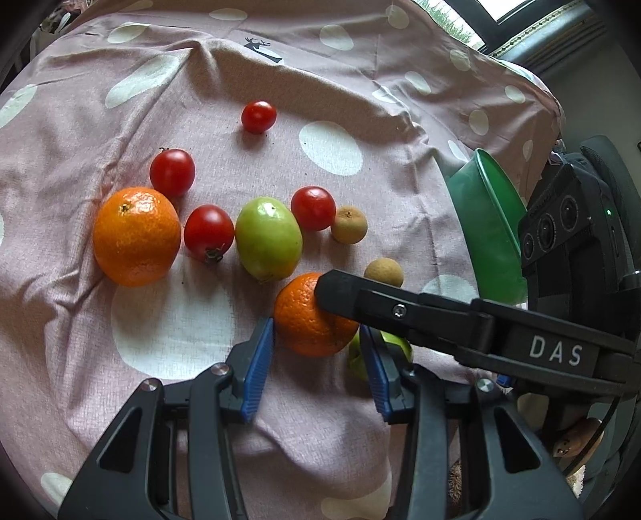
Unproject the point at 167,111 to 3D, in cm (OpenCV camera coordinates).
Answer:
(-10.8, -10.6, 12.3)

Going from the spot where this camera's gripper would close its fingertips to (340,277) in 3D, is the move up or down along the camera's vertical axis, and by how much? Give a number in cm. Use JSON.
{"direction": "up", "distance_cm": 2.9}

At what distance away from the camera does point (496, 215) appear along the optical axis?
17.2 cm

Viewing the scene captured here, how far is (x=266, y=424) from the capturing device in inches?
3.11

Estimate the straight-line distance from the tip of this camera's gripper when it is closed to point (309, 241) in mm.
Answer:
55

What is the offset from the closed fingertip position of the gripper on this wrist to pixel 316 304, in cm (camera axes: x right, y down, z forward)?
(-0.2, -1.6, -2.4)

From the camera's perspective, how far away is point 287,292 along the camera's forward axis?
11.3 cm

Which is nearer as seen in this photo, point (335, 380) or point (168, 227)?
point (168, 227)

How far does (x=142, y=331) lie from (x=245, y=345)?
2.15 inches

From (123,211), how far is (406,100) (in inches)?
17.26

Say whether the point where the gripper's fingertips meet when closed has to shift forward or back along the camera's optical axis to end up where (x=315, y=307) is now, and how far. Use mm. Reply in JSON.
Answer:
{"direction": "back", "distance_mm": 24}

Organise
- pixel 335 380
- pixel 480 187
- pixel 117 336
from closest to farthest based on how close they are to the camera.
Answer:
pixel 117 336, pixel 335 380, pixel 480 187

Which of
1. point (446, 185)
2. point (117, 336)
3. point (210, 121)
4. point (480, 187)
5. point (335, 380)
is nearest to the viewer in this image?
point (117, 336)

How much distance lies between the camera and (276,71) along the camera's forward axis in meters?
0.17

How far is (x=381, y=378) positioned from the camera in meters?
0.07

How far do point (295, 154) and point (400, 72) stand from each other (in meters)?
0.37

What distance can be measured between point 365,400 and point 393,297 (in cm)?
6.8

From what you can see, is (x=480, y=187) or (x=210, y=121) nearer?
(x=210, y=121)

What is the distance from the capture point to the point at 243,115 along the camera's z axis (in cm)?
15.3

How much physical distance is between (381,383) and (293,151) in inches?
6.82

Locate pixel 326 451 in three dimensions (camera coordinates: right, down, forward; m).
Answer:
(0.002, 0.078, 0.079)

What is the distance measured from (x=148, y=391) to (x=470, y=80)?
2.391 feet

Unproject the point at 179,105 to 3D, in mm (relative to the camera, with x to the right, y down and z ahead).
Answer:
(-107, -118, 133)

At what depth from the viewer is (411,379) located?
72 millimetres

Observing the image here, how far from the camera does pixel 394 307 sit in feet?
0.27

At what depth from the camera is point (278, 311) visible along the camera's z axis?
11.0cm

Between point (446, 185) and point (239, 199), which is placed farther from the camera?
point (446, 185)
